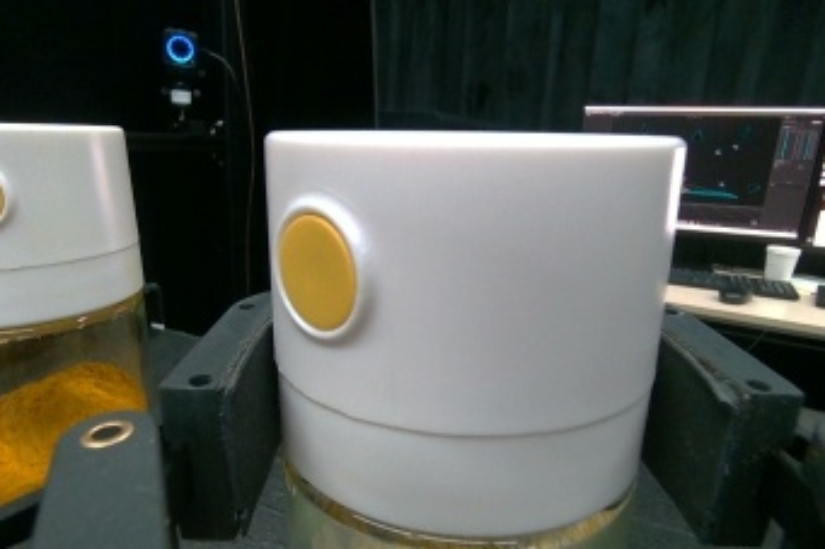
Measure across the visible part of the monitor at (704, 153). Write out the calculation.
True span ≈ 35.8 cm
Edges: (704, 230), (705, 106)
Span in pixels = √((705 − 704)² + (230 − 106)²) = 124 px
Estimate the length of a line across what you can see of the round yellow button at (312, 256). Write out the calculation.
True span ≈ 1.4 cm
Edges: (299, 216), (337, 328)
Span in pixels = √((337 − 299)² + (328 − 216)²) = 118 px
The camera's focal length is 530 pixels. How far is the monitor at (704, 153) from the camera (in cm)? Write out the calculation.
Depth = focal length × true span ÷ span in pixels = 530 × 35.8 ÷ 124 = 153.0 cm
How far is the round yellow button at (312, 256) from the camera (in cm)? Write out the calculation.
Depth = focal length × true span ÷ span in pixels = 530 × 1.4 ÷ 118 = 6.3 cm
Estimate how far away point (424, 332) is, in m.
0.06
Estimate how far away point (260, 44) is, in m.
1.15
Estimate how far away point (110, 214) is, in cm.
13.3
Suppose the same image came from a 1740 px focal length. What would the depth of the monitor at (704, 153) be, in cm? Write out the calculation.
Depth = focal length × true span ÷ span in pixels = 1740 × 35.8 ÷ 124 = 502.4 cm
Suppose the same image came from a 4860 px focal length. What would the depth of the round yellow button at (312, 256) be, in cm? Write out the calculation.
Depth = focal length × true span ÷ span in pixels = 4860 × 1.4 ÷ 118 = 57.7 cm
